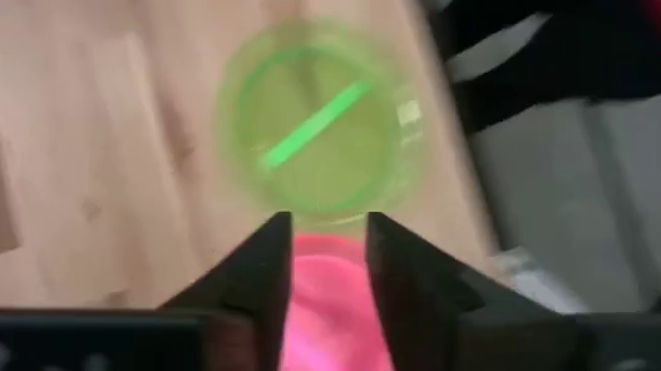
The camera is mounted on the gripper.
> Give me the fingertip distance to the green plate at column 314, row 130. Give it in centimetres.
18.9 cm
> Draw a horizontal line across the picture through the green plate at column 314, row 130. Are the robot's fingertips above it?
no
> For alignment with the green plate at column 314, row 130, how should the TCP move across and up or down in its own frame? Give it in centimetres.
right 0.1 cm; down 2.5 cm
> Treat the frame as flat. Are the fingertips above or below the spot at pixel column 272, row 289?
above
